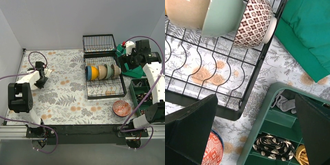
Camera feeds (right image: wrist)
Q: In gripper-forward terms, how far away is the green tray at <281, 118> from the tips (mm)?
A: Looks like 94 mm.
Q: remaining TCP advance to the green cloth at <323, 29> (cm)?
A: 18.7 cm or so.
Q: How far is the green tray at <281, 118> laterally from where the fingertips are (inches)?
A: Best guess: 2.7 in right.
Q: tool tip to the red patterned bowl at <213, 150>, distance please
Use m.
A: roughly 0.249 m
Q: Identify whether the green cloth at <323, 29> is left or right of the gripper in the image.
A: I'm going with right.
